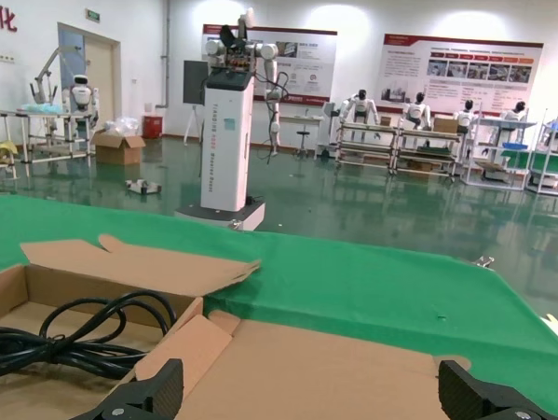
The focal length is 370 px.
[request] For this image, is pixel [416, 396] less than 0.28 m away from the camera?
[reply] No
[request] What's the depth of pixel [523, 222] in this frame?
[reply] About 4.05 m
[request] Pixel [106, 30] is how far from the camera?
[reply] About 6.01 m
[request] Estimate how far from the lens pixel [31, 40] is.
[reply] About 5.07 m
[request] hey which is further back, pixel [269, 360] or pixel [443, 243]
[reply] Pixel [443, 243]
